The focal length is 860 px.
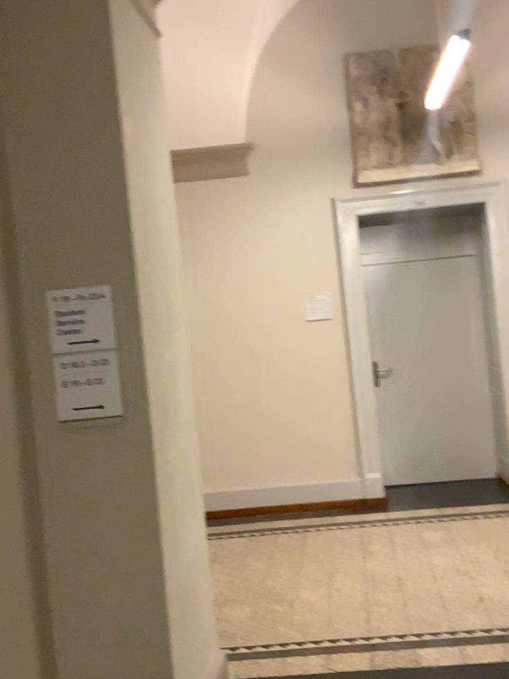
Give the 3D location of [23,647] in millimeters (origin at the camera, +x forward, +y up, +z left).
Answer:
(2592, -905, 677)

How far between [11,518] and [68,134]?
1.21m

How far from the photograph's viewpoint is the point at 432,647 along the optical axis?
3.92 meters

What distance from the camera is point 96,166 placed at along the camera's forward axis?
9.11 feet

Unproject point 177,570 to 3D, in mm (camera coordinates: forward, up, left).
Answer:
(3015, -799, 265)

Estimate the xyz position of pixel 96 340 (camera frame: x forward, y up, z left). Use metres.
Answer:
(2.78, 0.00, 0.51)

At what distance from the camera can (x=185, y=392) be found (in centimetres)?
332

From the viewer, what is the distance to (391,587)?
184 inches

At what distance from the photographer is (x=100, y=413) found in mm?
2791

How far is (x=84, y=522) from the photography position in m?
2.80

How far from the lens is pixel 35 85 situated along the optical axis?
9.03 feet

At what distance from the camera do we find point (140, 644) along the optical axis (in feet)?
9.31

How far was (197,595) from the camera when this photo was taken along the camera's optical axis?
9.98 feet
